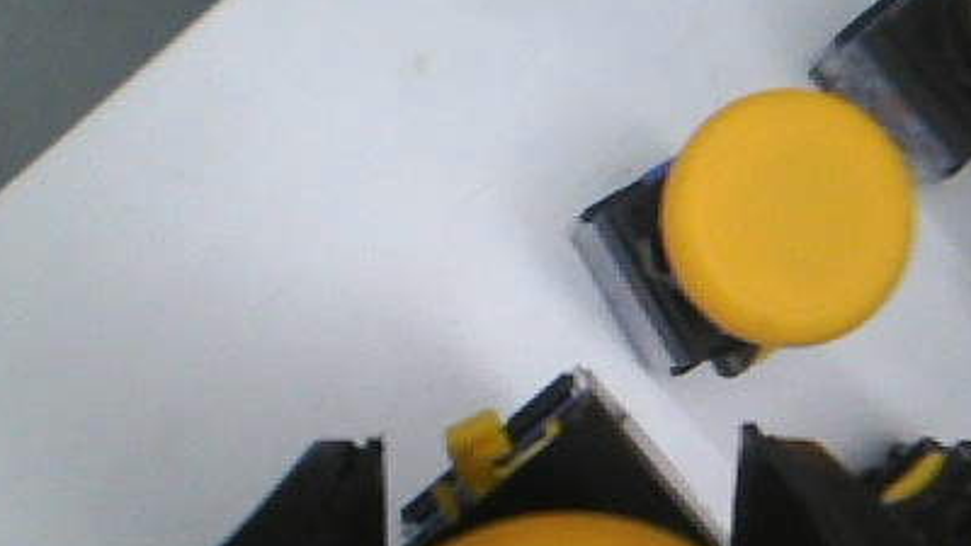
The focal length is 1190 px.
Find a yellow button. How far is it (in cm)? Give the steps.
Pixel: (787, 197)
Edge pixels: (699, 308), (881, 126)
Size in pixels = sqrt((881 - 699)^2 + (308 - 126)^2) = 257 px
Physical size ≈ 3.9 cm
Distance from the camera = focal length * physical size / size in pixels = 1190 * 3.9 / 257 = 18.1 cm
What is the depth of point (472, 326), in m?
0.241
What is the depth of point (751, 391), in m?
0.248
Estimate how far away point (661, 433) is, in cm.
24.5
